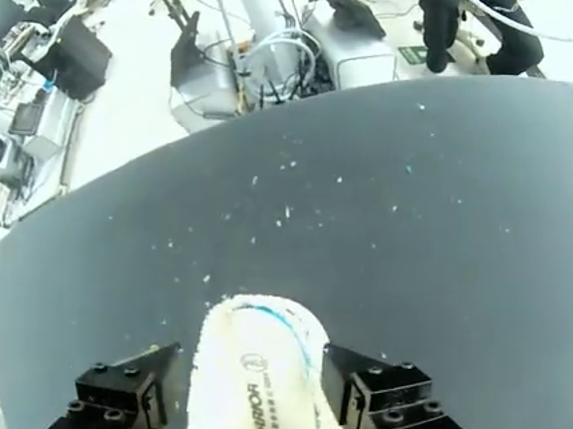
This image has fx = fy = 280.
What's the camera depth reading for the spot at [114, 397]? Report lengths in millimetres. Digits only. 58
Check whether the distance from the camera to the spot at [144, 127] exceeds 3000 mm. No.
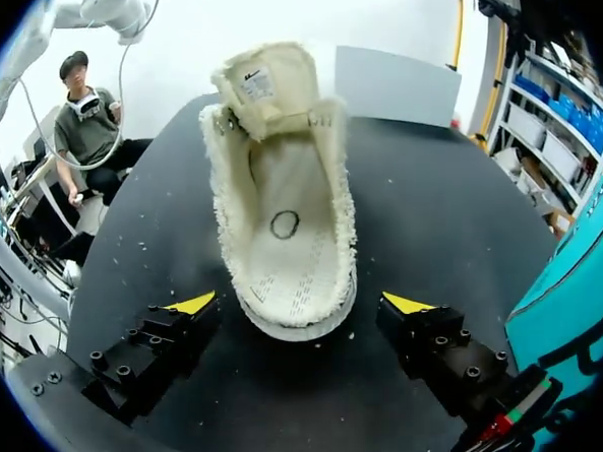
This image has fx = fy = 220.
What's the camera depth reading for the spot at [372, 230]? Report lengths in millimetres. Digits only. 180
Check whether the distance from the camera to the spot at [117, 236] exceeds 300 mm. No.
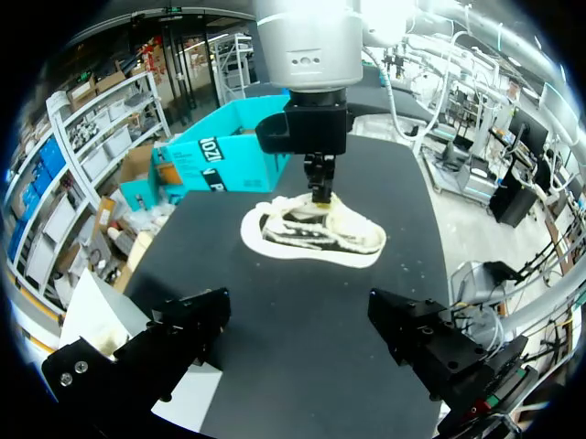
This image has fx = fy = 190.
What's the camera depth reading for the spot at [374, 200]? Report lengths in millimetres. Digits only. 436
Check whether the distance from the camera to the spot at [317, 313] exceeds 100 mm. Yes.
